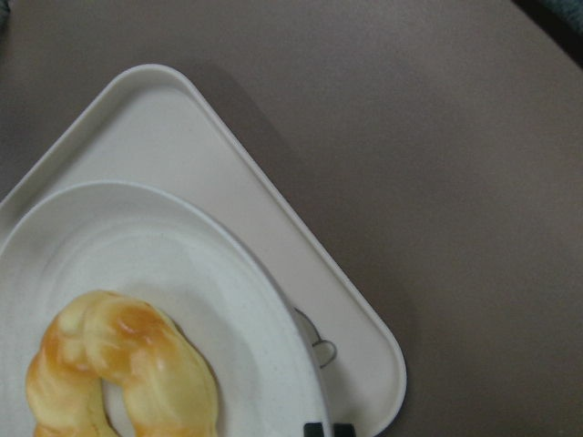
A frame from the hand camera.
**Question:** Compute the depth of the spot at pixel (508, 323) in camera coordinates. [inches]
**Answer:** 7.4 inches

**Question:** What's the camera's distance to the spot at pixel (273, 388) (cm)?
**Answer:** 17.6 centimeters

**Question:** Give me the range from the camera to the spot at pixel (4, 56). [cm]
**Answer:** 26.0 centimeters

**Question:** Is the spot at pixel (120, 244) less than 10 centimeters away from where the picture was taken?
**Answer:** No

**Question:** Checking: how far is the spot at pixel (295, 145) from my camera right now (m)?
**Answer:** 0.213 meters

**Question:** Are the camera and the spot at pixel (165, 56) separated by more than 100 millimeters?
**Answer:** Yes

